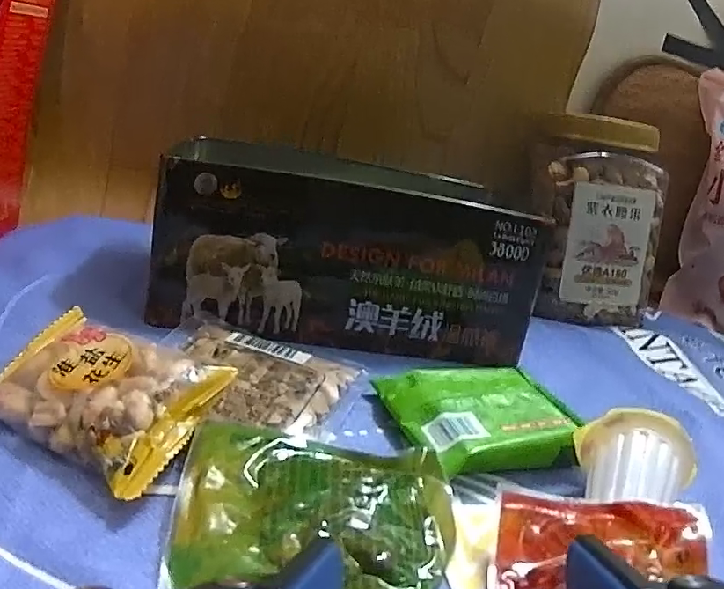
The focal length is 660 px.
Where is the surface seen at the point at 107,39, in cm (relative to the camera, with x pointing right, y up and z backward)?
(-20.0, 20.1, -45.5)

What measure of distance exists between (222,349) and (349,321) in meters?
0.080

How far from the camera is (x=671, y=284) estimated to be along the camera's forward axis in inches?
21.67

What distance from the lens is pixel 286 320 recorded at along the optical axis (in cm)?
33.2

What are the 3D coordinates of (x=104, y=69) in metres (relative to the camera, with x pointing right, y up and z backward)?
(-0.203, 0.179, -0.463)

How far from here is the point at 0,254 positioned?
0.372 meters

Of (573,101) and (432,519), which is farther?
(573,101)

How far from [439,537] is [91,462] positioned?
11.8 cm

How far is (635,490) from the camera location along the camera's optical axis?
0.673ft

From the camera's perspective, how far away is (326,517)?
0.621 ft

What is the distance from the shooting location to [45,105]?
46.3 cm

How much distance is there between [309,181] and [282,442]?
139mm

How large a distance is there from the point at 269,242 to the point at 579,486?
18.3cm

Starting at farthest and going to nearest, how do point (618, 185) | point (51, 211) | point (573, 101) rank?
point (573, 101)
point (51, 211)
point (618, 185)

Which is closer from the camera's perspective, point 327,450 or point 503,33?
point 327,450

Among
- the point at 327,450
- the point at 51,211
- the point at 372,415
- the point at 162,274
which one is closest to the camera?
the point at 327,450

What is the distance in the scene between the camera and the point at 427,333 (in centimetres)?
34.4

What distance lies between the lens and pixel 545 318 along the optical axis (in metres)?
0.477

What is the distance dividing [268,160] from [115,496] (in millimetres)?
281

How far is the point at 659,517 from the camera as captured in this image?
0.628 feet

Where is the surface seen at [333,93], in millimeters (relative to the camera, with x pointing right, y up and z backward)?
(-25, 158, -499)

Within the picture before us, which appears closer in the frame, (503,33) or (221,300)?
(221,300)

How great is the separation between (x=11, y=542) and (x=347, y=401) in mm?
153
